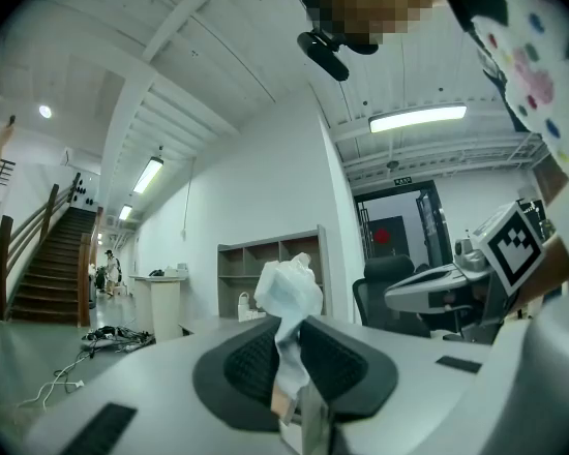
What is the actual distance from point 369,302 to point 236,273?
104.2cm

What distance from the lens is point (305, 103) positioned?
1.270 m

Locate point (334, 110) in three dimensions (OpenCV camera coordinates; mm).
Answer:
(589, -1429, 1599)

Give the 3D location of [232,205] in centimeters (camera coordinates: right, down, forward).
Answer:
(-49.7, -21.5, 144.8)

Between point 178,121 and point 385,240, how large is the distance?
445.3 cm

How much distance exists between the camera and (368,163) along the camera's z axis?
2.376m

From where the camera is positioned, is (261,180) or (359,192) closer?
(261,180)

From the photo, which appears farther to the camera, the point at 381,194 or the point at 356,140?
the point at 381,194

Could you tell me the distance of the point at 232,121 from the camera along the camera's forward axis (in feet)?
5.275

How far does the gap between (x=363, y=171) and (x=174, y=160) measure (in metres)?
3.371

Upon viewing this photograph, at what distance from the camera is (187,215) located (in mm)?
1910

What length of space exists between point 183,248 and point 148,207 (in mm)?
2690

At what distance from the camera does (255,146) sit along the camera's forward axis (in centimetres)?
147.0

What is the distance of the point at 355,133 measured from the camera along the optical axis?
1.738 metres

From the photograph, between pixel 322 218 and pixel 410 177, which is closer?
pixel 322 218

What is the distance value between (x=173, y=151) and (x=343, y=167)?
2.728 meters

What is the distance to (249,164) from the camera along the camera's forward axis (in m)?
1.443

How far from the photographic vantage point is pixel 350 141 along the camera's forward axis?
208.2cm

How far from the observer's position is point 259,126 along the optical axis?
5.003ft

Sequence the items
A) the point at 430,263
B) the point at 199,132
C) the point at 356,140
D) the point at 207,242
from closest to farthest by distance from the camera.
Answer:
1. the point at 207,242
2. the point at 199,132
3. the point at 356,140
4. the point at 430,263

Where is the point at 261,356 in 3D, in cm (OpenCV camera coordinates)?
(-1.5, 7.7, 7.6)

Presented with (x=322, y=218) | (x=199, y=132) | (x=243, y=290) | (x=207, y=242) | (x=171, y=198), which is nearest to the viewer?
(x=322, y=218)

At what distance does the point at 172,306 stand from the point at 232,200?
1217 mm
